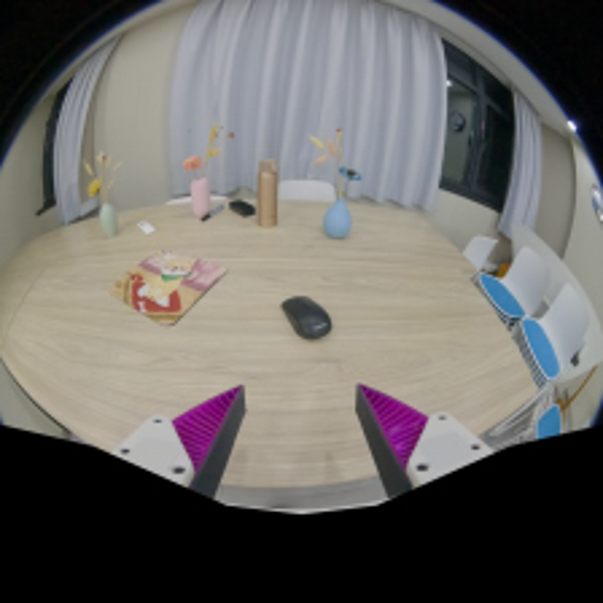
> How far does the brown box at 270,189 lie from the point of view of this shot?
64.2 cm.
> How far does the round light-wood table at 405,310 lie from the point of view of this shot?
47.8 cm.
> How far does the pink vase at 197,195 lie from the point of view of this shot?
70.2 cm.
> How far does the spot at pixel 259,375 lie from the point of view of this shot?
33.3 cm.
